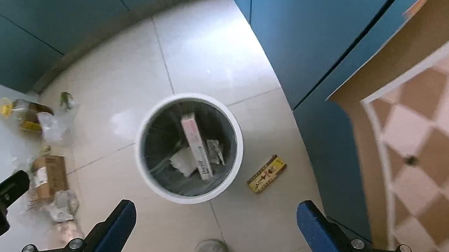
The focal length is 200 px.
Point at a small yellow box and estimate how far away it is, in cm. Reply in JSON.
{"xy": [267, 174], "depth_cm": 53.9}
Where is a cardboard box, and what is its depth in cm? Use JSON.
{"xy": [52, 175], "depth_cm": 56.2}
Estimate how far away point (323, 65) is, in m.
0.290
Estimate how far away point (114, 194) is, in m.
0.585
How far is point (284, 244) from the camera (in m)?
0.512
